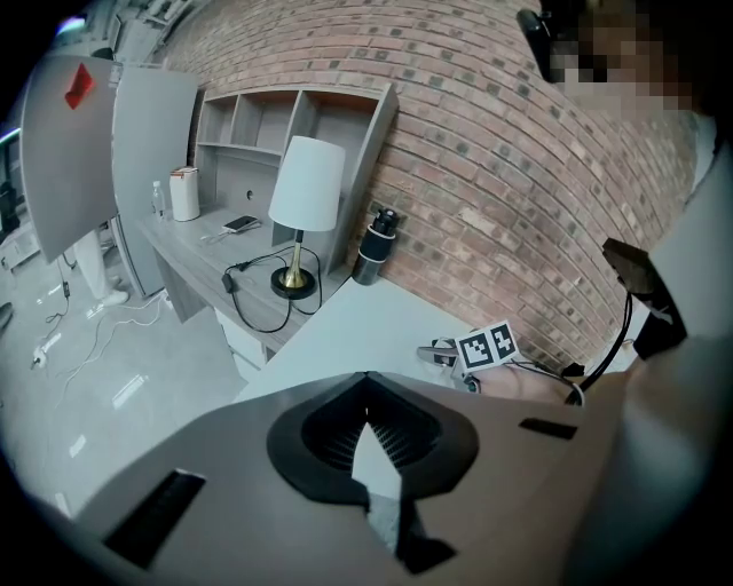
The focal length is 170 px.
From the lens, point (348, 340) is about 40 centimeters away.
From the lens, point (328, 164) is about 28 centimeters away.
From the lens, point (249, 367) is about 60 centimeters away.
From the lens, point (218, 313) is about 45 centimeters away.
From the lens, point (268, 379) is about 27 centimeters away.
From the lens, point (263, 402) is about 7 centimeters away.
